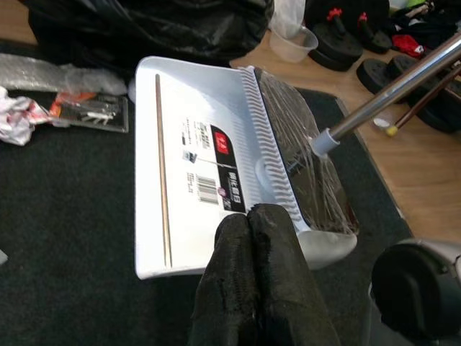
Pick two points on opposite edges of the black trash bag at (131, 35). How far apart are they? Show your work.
True size ~ 47.2 cm
Endpoints: (35, 35), (263, 35)
Size in pixels = 263 - 35 = 228 px
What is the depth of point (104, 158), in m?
0.518
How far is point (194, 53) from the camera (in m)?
0.574
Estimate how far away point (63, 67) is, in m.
0.590
